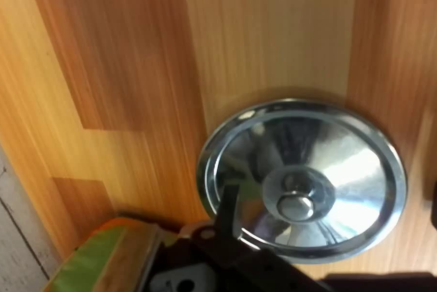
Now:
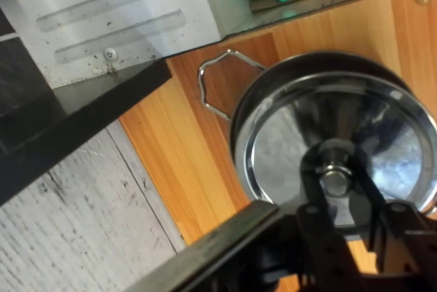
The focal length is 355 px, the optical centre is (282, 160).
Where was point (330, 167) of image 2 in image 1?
moved
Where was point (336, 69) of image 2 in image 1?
moved
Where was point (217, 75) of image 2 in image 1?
out of view
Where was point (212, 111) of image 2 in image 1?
out of view
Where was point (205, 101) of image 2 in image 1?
out of view
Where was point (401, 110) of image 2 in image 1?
moved
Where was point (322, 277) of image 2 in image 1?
on the gripper
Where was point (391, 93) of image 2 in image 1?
moved
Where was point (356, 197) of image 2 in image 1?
on the gripper
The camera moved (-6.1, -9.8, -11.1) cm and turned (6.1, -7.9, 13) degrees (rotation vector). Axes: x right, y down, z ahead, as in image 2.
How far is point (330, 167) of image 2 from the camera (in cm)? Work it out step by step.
Same point in image 1: it moved, so can't triangulate
Depth by eye ≈ 16.5 cm
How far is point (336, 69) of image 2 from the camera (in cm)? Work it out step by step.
Same point in image 1: it moved, so can't triangulate
Depth by eye ≈ 15.7 cm
